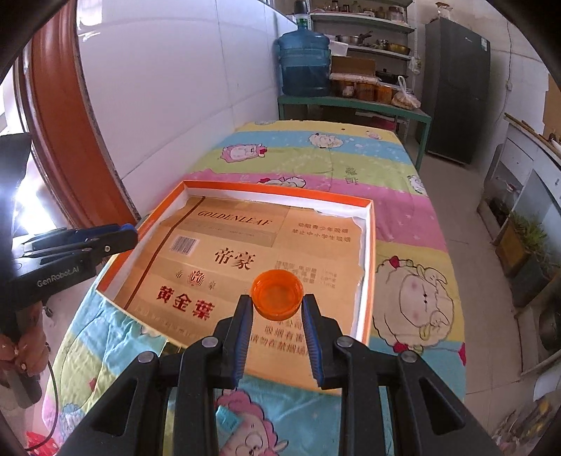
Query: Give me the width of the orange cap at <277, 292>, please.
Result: Somewhere near 2.9cm.
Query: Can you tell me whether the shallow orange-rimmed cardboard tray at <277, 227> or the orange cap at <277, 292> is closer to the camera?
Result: The orange cap is nearer.
